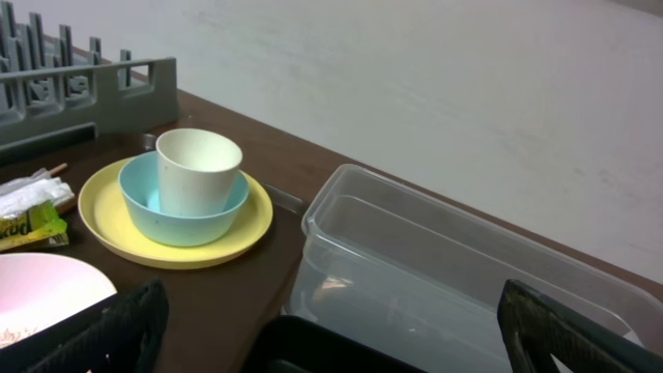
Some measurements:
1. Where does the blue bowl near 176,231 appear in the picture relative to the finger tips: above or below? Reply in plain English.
The blue bowl near 176,231 appears above the finger tips in the picture.
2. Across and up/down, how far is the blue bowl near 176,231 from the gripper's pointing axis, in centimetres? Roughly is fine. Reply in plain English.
Move 13 centimeters left and 9 centimeters down.
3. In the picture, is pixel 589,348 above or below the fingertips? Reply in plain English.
Pixel 589,348 appears below the fingertips in the picture.
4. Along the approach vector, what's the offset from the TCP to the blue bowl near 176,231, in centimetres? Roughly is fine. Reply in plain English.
18 centimeters forward.
